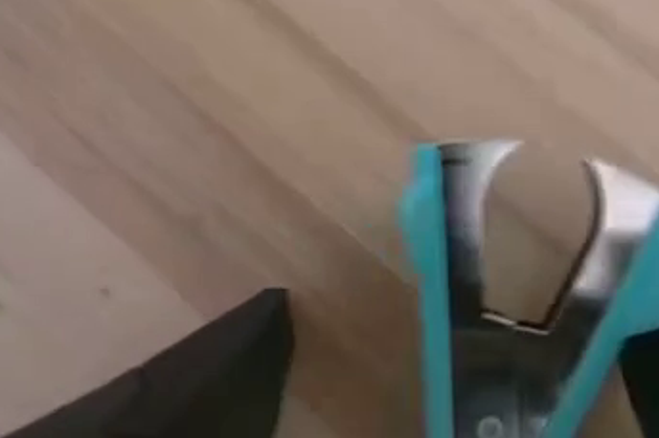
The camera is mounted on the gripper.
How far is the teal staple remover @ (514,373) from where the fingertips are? 2.7 centimetres.
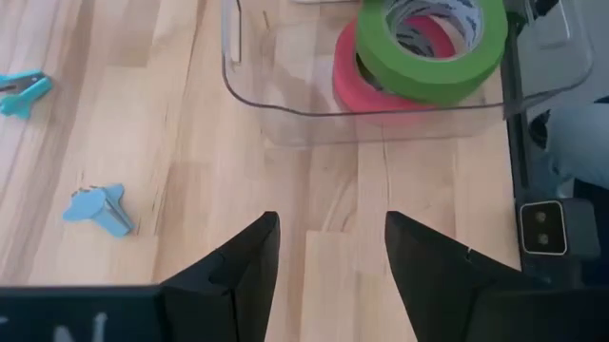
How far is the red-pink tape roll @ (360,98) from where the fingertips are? 21.3 centimetres.
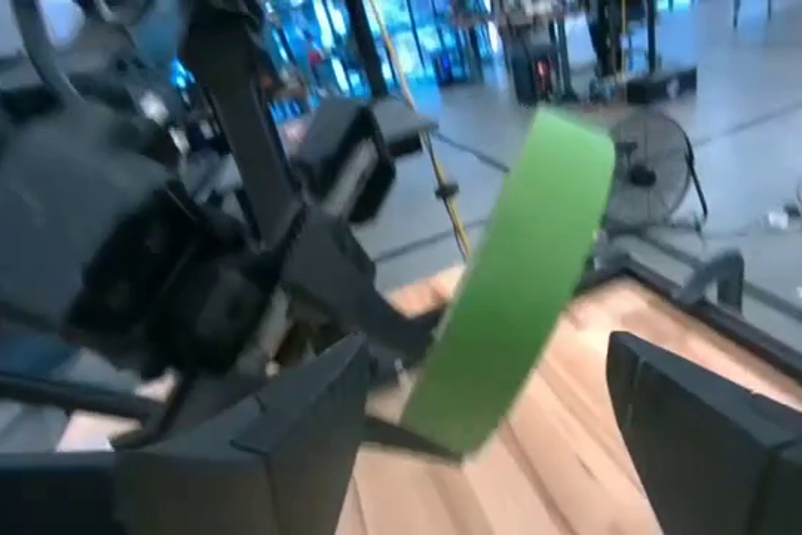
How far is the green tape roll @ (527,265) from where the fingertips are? 2.3 centimetres.
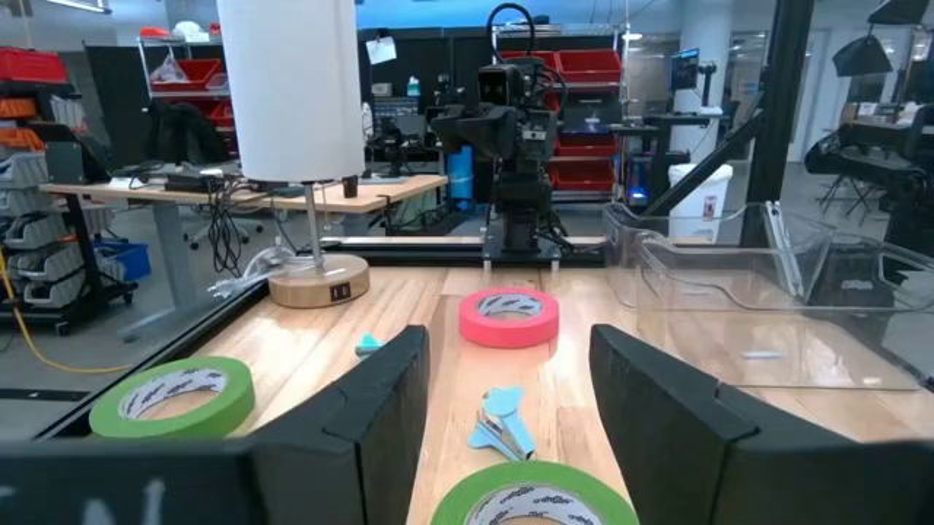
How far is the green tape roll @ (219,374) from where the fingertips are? 41.2 centimetres.
